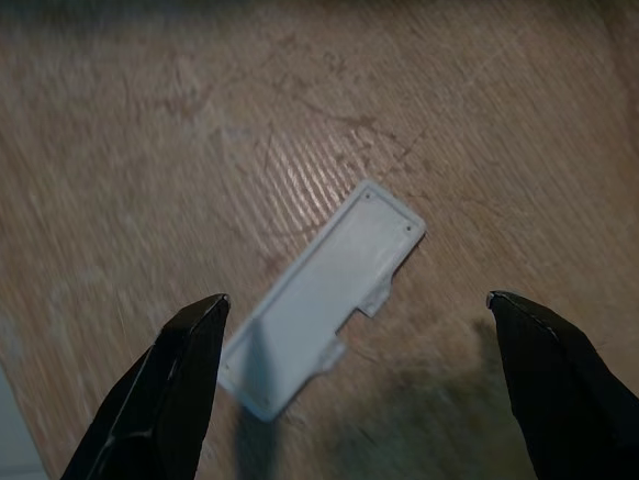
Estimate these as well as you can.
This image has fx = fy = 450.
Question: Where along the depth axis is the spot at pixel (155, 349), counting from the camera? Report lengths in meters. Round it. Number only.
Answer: 0.08

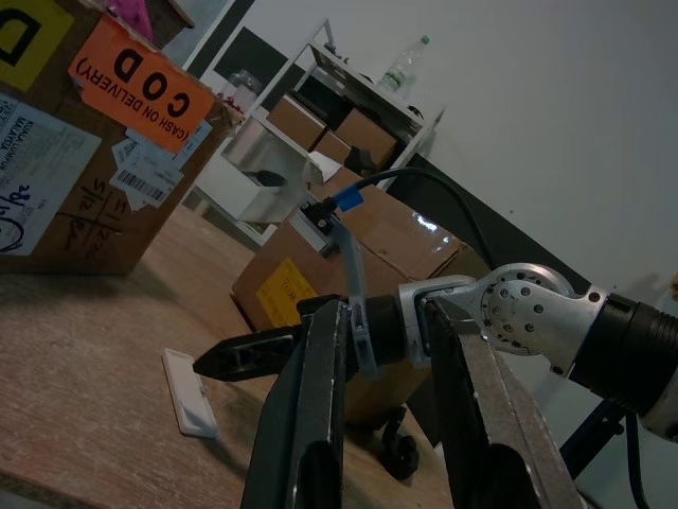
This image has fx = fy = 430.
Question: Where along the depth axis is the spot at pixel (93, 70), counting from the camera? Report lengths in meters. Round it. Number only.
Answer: 0.25

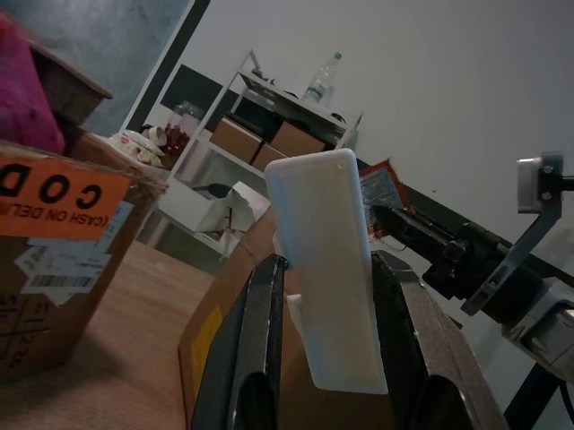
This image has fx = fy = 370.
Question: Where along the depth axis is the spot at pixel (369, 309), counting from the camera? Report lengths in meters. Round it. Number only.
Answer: 0.11

